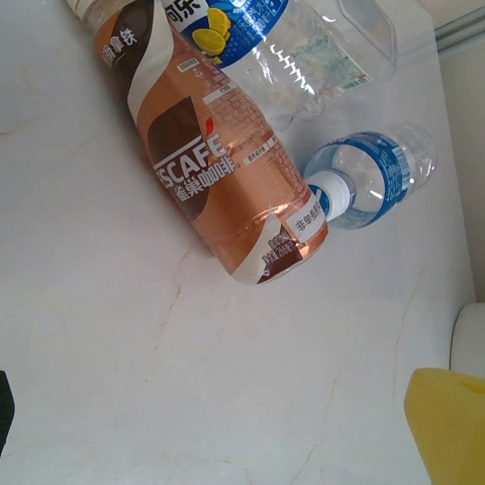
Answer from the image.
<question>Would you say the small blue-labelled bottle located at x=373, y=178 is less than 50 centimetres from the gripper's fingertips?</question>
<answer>Yes.</answer>
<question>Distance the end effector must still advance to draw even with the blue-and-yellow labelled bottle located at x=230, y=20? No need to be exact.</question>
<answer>16 centimetres.</answer>
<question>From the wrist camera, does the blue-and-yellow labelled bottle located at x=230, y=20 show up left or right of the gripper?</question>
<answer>Right.</answer>
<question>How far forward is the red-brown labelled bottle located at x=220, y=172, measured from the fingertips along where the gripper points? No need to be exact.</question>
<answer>10 centimetres.</answer>
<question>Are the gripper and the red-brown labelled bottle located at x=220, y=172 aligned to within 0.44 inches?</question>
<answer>No.</answer>
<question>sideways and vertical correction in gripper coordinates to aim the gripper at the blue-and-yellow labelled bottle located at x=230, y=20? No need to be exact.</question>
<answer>Right 1 centimetre, up 9 centimetres.</answer>
